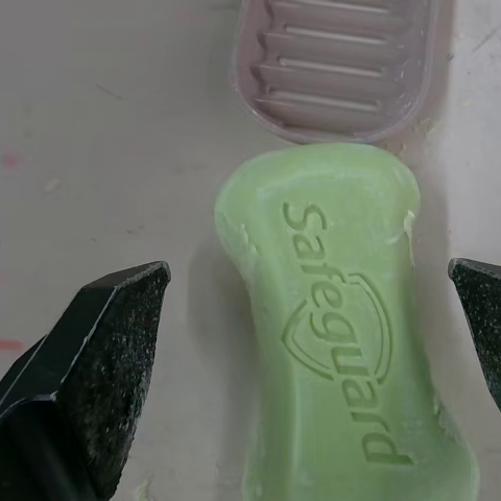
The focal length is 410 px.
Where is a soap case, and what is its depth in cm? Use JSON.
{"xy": [327, 70], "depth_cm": 12.5}
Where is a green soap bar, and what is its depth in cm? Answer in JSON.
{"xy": [315, 218], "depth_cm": 9.0}
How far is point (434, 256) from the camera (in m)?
0.111
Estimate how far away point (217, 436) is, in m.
0.101
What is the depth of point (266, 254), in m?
0.088
